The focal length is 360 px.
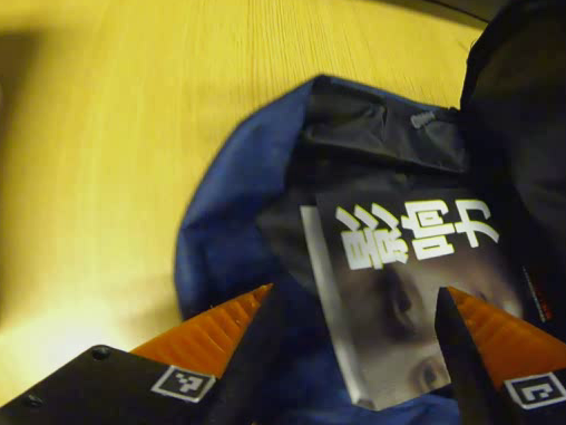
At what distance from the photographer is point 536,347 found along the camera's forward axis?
80mm

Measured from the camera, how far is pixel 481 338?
9.4cm

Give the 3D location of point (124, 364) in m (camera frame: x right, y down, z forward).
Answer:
(-0.043, 0.046, 0.078)

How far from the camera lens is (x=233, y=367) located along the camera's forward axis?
0.311ft

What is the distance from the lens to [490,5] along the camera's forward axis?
1.237 feet

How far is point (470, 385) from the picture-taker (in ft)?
0.259

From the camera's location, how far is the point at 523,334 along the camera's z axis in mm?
90

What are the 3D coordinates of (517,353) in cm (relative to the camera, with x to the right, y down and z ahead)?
(6.2, 5.1, 8.0)

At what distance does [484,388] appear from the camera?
0.230 ft

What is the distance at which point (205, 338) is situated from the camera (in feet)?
0.356

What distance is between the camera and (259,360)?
11.7cm
